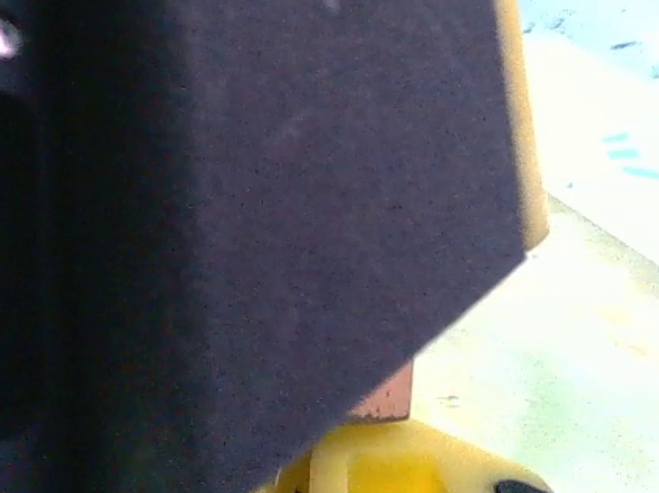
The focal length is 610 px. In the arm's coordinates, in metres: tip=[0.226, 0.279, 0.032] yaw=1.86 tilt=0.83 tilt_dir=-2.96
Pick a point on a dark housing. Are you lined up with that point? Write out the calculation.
Dark housing: pixel (165, 116)
Where the gripper would land if lowered vertically: (288, 418)
Offset right in the picture: about -0.014 m
Offset up in the picture: about 0.013 m
Picture right, in the arm's axes = (cos(yaw), sin(yaw)) = (cos(1.86), sin(1.86)) = (-0.285, 0.958)
Picture up, in the arm's axes = (-sin(yaw), cos(yaw)) = (-0.958, -0.285)
Move = offset right * picture right + offset up * picture up = -0.014 * (-0.285, 0.958) + 0.013 * (-0.958, -0.285) = (-0.008, -0.017) m
Target = tip + move = (0.226, 0.279) + (-0.008, -0.017) = (0.218, 0.262) m
Distance to move = sqrt((-0.008)^2 + (-0.017)^2) = 0.019 m
Lined up (within 0.02 m)? 0.019 < 0.02, so yes
